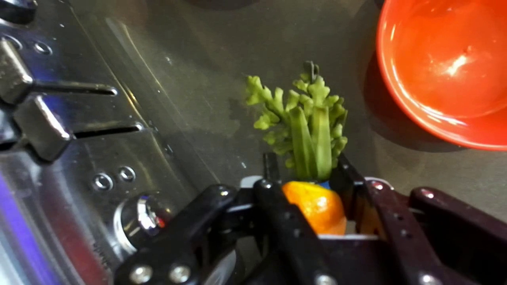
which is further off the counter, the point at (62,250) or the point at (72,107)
The point at (62,250) is higher.

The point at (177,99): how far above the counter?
It's 0.000 m up.

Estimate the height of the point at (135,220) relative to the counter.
Its height is 0.116 m.

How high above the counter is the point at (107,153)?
Its height is 0.095 m.

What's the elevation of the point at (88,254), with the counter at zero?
It's 0.138 m up.

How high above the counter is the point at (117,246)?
Its height is 0.124 m.

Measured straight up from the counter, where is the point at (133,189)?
Its height is 0.093 m.

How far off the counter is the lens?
The camera is at 0.250 m.

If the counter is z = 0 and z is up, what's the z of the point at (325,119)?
It's 0.085 m up.

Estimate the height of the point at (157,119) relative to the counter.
It's 0.000 m up.

